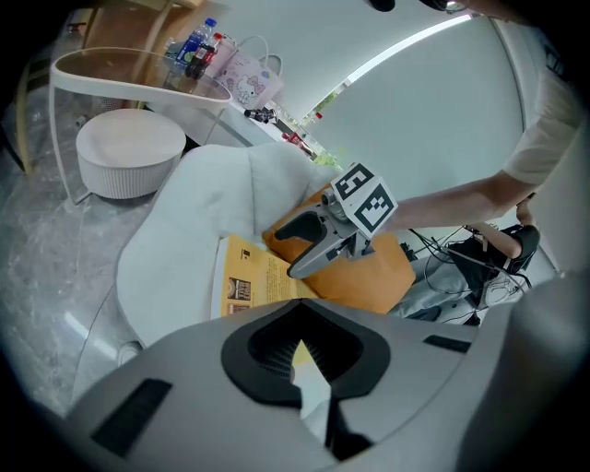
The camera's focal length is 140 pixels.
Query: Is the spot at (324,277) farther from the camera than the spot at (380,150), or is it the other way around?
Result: The spot at (380,150).
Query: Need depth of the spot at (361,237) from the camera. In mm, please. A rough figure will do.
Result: 186 millimeters.
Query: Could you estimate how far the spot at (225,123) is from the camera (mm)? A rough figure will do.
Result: 517 millimeters.
